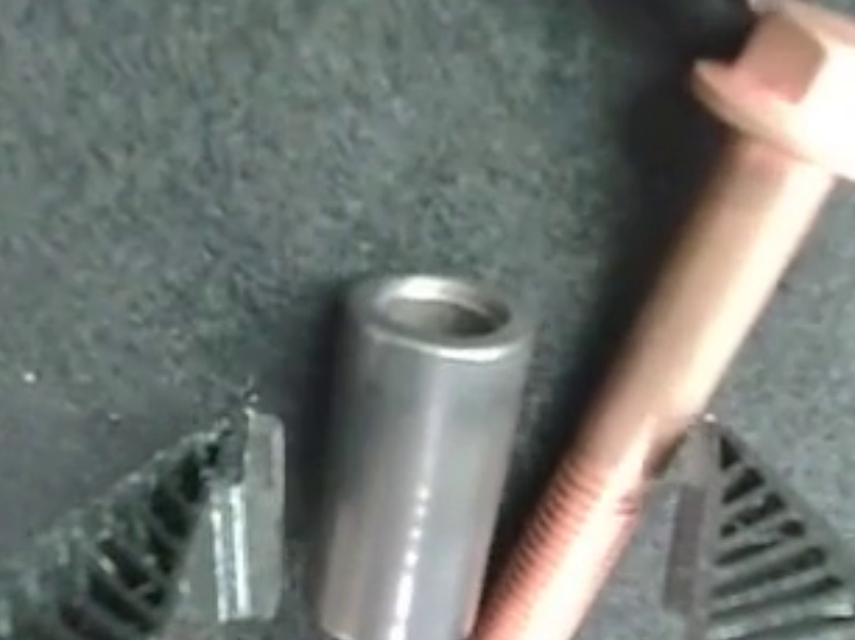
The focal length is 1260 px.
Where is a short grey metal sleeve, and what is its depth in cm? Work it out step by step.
Position in the image: (423, 465)
Endpoints: (329, 454), (506, 479)
Apparent span = √((506 - 329)² + (479 - 454)²) = 179 px
Physical span ≈ 1.9 cm
Distance = focal length · physical span / apparent span = 1260 · 1.9 / 179 = 13.4 cm
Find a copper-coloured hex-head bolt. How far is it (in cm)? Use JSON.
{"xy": [705, 347], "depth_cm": 12.9}
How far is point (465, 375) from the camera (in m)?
0.12
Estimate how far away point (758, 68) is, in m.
0.12
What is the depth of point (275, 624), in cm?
15.2
